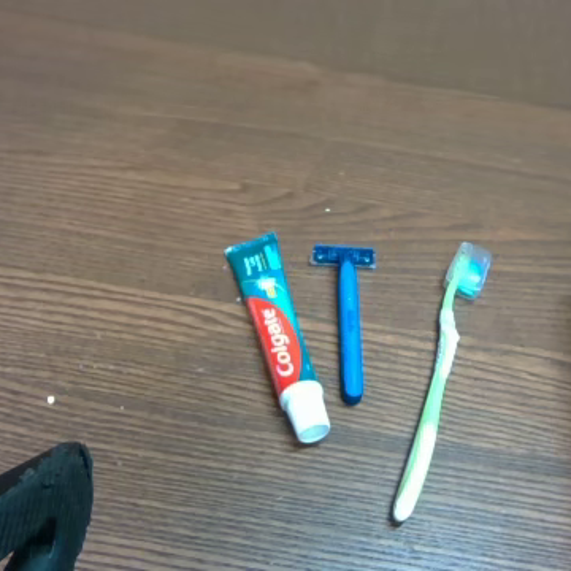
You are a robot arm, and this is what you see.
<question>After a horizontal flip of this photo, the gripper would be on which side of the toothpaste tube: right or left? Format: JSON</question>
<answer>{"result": "left"}</answer>
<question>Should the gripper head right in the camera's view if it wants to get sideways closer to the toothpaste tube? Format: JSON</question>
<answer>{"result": "no"}</answer>
